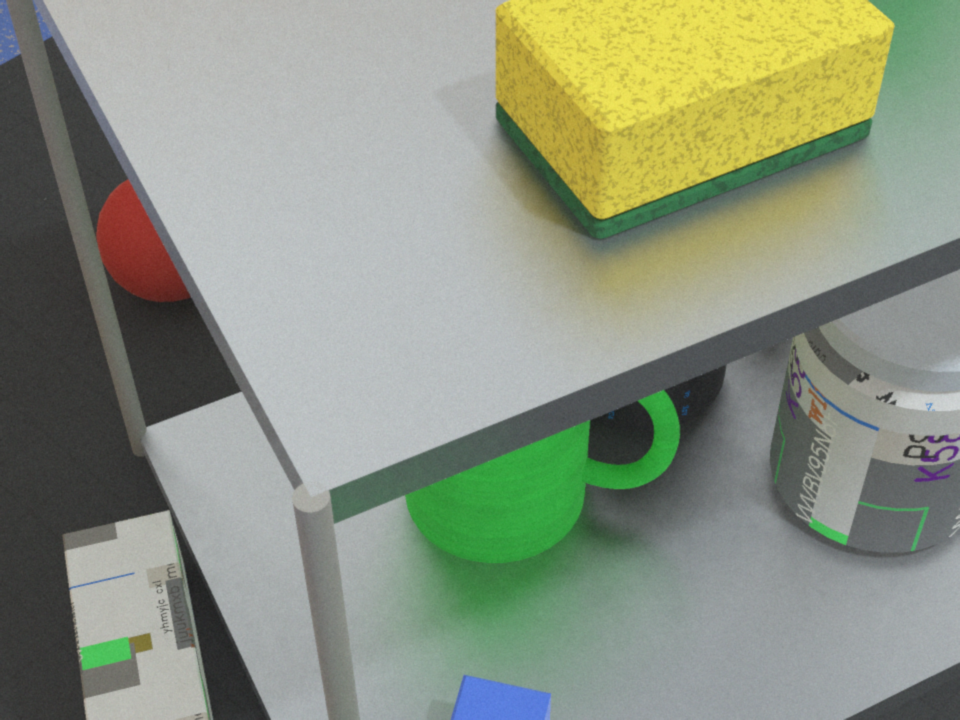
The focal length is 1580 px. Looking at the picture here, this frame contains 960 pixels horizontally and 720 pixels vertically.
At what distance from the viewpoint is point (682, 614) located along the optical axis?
0.641m

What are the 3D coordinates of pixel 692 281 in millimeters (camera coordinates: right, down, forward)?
(53, -20, 396)

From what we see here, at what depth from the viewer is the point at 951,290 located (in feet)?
1.958

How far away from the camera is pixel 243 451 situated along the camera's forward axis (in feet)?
2.292

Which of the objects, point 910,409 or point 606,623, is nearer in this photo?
point 910,409

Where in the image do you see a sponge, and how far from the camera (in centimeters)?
(681, 94), 38.4 centimeters

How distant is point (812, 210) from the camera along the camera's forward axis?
1.352 ft

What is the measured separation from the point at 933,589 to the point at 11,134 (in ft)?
1.754

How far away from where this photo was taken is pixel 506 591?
64.9cm

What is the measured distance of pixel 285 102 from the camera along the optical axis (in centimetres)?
44.3

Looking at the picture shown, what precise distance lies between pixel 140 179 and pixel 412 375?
0.102 metres

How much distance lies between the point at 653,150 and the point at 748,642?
300 millimetres

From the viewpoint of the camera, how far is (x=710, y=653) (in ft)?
2.065

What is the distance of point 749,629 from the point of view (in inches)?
25.06

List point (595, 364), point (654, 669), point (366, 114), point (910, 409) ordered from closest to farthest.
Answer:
point (595, 364) → point (366, 114) → point (910, 409) → point (654, 669)

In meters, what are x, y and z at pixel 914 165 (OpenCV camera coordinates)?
(0.116, -0.052, 0.423)

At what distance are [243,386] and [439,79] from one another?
0.382 feet

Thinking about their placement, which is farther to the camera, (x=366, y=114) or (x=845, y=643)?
(x=845, y=643)
